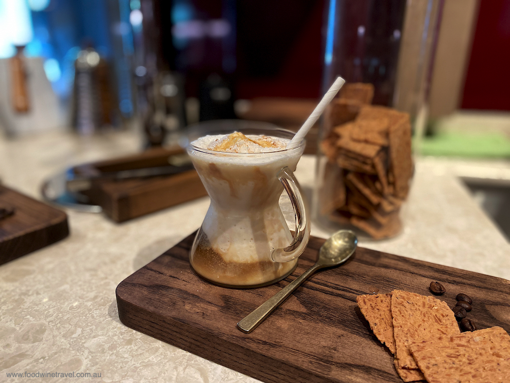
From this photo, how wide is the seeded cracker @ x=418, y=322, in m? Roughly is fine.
0.04 meters or so.

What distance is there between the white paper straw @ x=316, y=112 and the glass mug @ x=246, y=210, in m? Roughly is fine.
Around 0.08 meters.

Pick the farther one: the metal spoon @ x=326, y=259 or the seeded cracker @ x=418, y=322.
The metal spoon is further away.

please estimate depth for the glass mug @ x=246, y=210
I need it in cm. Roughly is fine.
Around 33 centimeters.

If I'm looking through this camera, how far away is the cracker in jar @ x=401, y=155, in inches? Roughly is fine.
Roughly 17 inches from the viewpoint.

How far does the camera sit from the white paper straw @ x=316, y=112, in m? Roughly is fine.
The camera is 0.32 meters from the white paper straw @ x=316, y=112.

